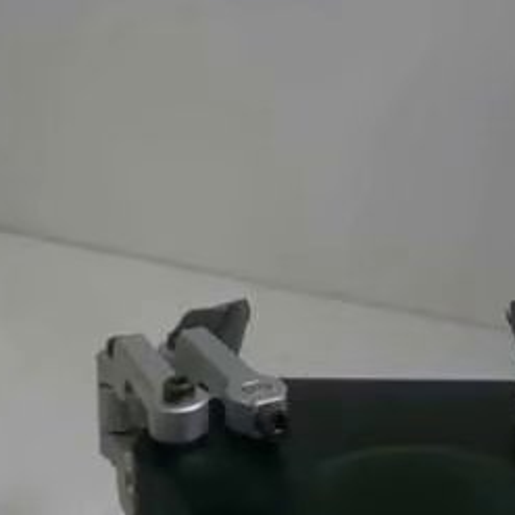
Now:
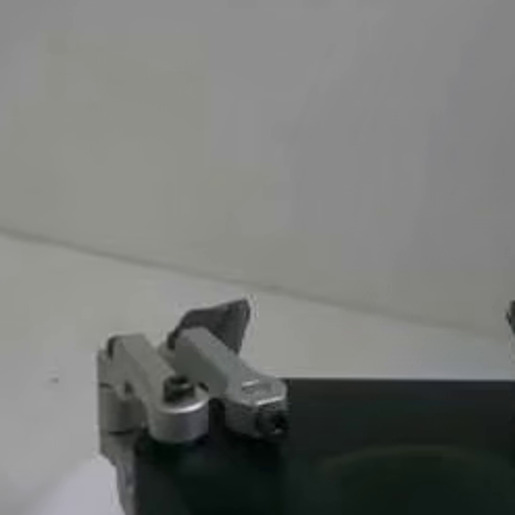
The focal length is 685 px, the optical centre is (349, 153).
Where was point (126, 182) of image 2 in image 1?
[198, 195]
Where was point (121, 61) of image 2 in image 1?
[192, 76]
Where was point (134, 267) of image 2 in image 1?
[207, 280]
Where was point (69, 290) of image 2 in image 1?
[147, 303]
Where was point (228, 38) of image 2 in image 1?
[296, 50]
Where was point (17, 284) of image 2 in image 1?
[97, 297]
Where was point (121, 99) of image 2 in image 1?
[193, 113]
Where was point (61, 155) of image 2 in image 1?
[135, 170]
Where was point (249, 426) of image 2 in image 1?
on the gripper
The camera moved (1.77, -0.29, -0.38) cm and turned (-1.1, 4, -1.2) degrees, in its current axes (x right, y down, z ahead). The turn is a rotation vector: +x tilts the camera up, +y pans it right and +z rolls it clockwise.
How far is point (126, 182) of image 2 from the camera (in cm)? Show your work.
Same point in image 1: (198, 195)
Lens distortion: small
With the camera's turn undone = (198, 195) rotated by (1.1, -4, 1.2) degrees = (146, 179)
Disparity in x = 146 - 126 = 20 px
Pixels from centre = 146 - 349 = -203 px
Depth = (focal length × move right - pixels from centre × move ahead) / disparity = (685 × 1.77 - (-203) × (-0.38)) / 20 = (1212.45 - 77.14) / 20 = 1135.31 / 20 = 56.8 cm
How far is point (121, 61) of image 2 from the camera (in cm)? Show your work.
Same point in image 1: (192, 76)
Lens distortion: small
With the camera's turn undone = (192, 76) rotated by (1.1, -4, 1.2) degrees = (142, 57)
Disparity in x = 142 - 121 = 21 px
Pixels from centre = 142 - 349 = -207 px
Depth = (focal length × move right - pixels from centre × move ahead) / disparity = (685 × 1.77 - (-207) × (-0.38)) / 21 = (1212.45 - 78.66) / 21 = 1133.79 / 21 = 54.0 cm
